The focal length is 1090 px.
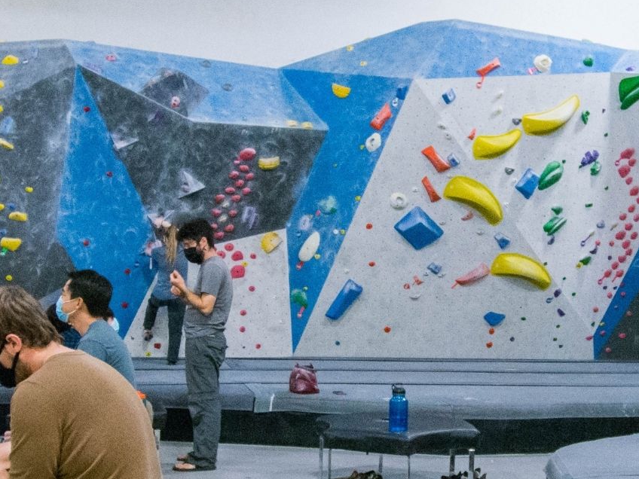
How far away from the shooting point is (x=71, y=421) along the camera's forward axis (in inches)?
108

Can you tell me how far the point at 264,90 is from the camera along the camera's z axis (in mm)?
8955

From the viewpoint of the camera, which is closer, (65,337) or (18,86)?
(65,337)

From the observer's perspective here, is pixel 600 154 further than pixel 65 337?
Yes

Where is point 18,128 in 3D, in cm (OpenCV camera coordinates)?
(-223, -83, 840)

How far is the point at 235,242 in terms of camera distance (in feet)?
28.8

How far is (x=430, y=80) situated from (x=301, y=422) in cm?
363

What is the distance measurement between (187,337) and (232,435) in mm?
1330

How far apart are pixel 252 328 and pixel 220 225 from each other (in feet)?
2.85

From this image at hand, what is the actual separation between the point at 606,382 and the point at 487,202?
86.6 inches

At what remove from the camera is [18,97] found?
8408 mm

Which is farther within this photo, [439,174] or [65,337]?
[439,174]

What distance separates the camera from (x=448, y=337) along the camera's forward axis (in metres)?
9.13

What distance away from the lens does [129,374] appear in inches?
187

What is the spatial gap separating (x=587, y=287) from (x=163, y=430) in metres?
4.17

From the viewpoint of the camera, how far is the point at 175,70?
8.78m

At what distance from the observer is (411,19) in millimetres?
9299

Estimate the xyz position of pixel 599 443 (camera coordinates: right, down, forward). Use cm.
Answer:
(125, 91, 475)

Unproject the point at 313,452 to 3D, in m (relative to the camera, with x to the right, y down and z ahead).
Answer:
(-0.03, 1.26, 6.48)

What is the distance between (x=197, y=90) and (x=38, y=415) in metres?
6.25

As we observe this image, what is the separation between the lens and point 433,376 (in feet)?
25.1
